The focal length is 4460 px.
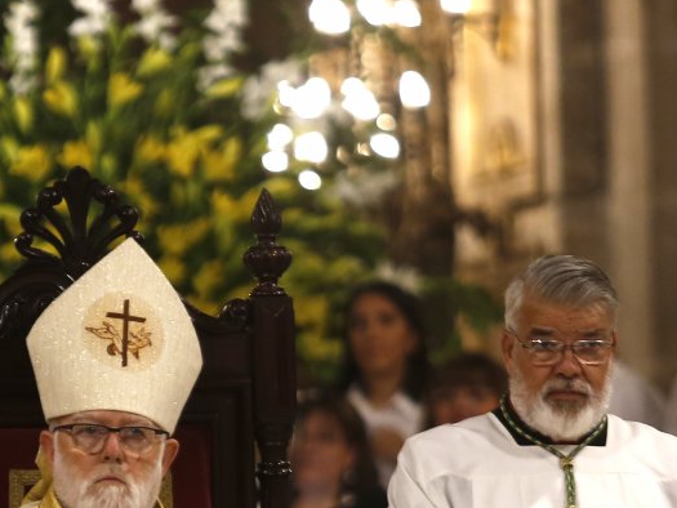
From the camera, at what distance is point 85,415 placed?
8.28 metres

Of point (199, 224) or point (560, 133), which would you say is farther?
point (560, 133)

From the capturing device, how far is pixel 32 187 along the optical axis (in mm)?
11829

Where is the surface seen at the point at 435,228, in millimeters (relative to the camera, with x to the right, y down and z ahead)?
(460, -120, 21257)

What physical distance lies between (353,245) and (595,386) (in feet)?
15.6

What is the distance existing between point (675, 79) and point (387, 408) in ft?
18.2

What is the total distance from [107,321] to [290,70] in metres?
4.43

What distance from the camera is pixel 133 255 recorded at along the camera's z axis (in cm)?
853

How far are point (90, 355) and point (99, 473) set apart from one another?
0.32 meters

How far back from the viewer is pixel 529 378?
28.8ft

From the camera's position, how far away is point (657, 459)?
9044mm

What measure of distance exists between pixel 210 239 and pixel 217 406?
277 centimetres

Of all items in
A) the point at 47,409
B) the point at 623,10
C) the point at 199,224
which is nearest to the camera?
the point at 47,409

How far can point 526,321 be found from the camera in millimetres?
8699

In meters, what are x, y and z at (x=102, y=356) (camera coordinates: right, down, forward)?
(-0.44, 0.19, 8.37)

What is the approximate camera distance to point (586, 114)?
19906mm

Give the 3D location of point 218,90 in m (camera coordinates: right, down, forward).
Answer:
(-0.34, -0.46, 12.51)

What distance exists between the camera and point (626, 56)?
19471 mm

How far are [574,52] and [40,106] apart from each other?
790 cm

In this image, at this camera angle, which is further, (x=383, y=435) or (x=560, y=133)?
(x=560, y=133)

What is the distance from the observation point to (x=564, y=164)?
19810 mm

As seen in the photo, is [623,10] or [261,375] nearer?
[261,375]

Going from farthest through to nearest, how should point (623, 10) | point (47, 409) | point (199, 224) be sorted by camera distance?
point (623, 10) > point (199, 224) > point (47, 409)
